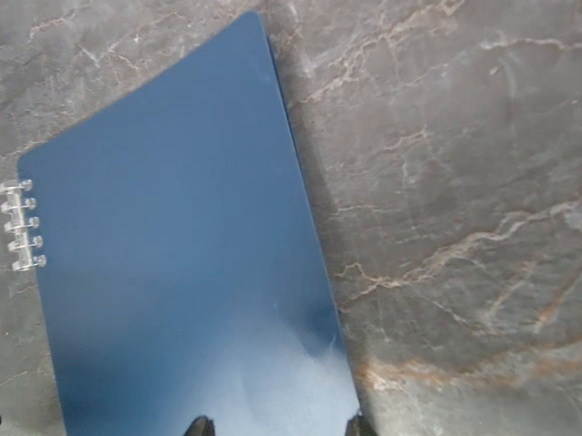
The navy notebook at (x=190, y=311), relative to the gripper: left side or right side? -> left
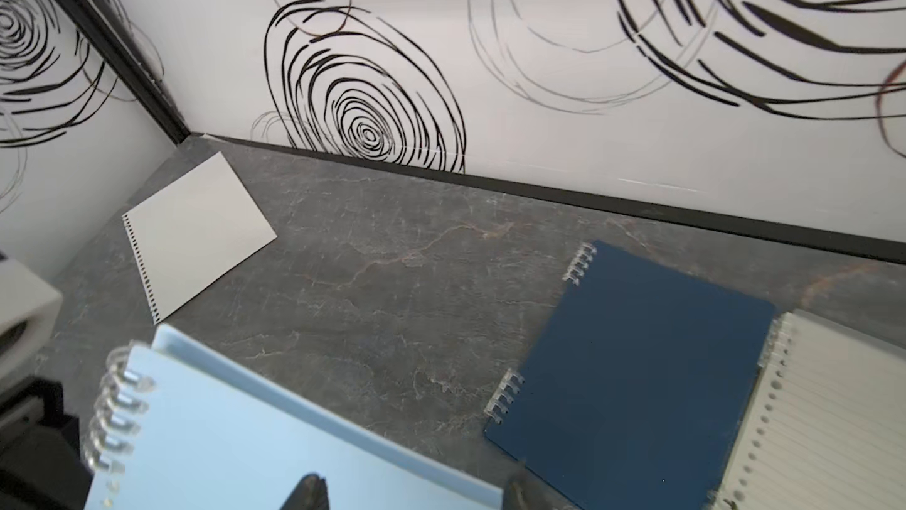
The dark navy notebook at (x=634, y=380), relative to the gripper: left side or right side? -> right
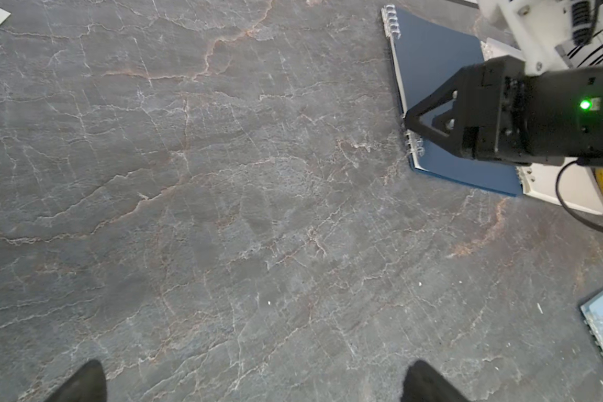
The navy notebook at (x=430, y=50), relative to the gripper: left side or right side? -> right
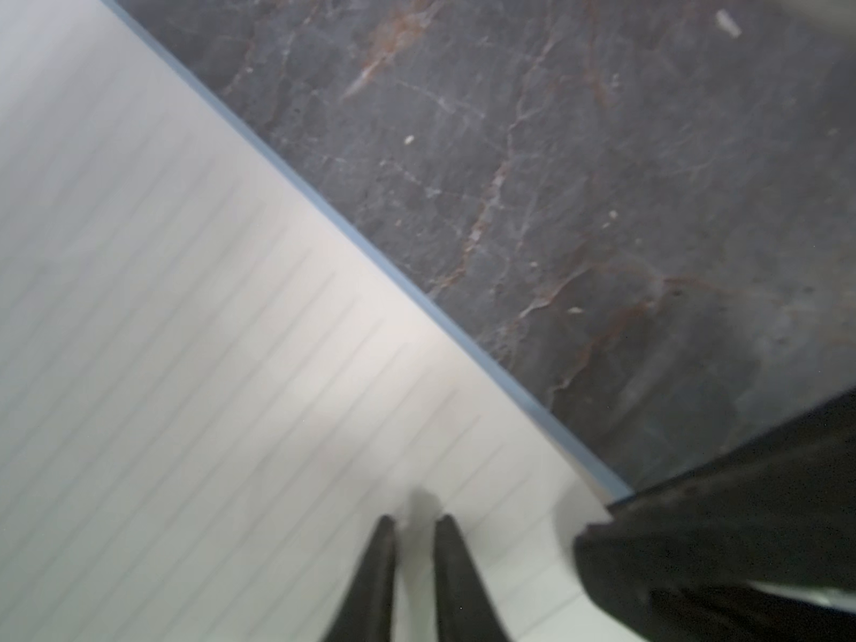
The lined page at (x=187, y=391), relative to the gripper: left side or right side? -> left
